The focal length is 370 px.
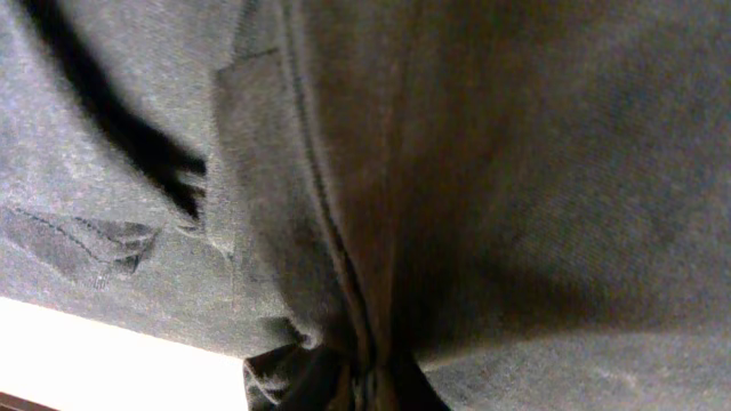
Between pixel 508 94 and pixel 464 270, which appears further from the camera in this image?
pixel 464 270

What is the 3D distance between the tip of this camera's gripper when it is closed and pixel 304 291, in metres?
0.02

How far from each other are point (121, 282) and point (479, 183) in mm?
112

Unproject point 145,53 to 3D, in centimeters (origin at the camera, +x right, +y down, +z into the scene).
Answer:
(-4.3, -3.0, 7.3)

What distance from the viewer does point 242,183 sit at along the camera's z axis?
8.7 centimetres

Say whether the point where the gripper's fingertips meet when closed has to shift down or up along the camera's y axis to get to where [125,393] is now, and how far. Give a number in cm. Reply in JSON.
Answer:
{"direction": "down", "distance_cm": 6.8}

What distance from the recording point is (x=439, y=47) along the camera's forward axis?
6.8 centimetres

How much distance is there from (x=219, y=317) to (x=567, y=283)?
0.358 ft

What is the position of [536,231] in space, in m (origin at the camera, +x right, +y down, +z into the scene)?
(0.041, 0.006, 0.086)

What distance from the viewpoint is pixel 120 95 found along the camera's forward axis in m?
0.08

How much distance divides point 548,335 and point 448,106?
6.4cm

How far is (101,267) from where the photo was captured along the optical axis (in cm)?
10.9

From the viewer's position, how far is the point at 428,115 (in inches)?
2.97

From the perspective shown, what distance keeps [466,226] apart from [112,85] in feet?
0.28

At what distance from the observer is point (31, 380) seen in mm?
218

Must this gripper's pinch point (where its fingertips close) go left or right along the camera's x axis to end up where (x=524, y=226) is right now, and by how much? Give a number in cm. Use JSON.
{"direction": "right", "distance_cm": 3.8}

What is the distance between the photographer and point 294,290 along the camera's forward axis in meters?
0.10

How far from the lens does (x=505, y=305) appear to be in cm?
9.4

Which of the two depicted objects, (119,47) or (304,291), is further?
(304,291)

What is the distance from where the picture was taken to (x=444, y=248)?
9.2 cm

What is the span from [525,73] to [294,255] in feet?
0.22

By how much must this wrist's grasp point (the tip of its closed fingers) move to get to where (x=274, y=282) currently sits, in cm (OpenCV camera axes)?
(-2.3, -1.4, 0.4)

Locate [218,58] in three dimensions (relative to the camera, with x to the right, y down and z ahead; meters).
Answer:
(-0.028, -0.028, 0.071)

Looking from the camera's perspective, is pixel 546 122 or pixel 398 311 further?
pixel 398 311

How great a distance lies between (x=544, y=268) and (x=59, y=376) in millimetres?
257
